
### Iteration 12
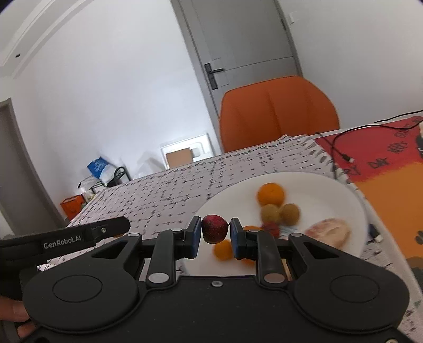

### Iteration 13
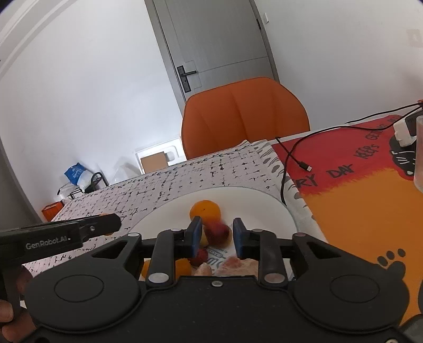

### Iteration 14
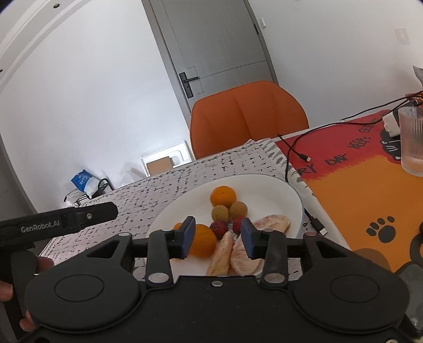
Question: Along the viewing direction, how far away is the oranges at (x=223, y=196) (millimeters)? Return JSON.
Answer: {"estimate_mm": 287}

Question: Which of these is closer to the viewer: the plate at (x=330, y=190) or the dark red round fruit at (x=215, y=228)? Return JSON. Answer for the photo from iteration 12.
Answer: {"estimate": "dark red round fruit"}

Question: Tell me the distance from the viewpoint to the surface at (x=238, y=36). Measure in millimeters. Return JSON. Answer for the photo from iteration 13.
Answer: {"estimate_mm": 1342}

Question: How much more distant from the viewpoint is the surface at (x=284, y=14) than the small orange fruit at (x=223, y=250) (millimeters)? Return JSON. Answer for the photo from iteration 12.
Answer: {"estimate_mm": 985}

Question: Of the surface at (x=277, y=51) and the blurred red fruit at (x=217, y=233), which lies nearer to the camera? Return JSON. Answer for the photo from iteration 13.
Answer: {"estimate": "blurred red fruit at (x=217, y=233)"}

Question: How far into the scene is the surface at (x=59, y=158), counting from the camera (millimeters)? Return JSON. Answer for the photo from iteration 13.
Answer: {"estimate_mm": 1713}

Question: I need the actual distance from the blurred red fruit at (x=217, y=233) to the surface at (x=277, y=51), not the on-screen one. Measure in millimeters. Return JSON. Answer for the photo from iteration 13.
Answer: {"estimate_mm": 1567}

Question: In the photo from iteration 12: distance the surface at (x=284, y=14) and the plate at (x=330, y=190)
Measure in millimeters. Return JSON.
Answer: {"estimate_mm": 1741}

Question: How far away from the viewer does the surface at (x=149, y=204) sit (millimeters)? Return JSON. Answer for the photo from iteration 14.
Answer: {"estimate_mm": 414}

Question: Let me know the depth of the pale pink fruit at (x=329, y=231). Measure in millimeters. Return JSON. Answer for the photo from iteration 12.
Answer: {"estimate_mm": 171}

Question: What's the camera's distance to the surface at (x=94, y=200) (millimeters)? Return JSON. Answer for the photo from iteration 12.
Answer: {"estimate_mm": 538}

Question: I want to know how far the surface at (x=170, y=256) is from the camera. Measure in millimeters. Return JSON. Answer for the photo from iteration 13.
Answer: {"estimate_mm": 70}

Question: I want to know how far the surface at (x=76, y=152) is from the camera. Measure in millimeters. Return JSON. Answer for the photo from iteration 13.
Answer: {"estimate_mm": 1708}

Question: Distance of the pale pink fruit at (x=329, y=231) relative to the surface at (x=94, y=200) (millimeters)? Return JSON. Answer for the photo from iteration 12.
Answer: {"estimate_mm": 625}

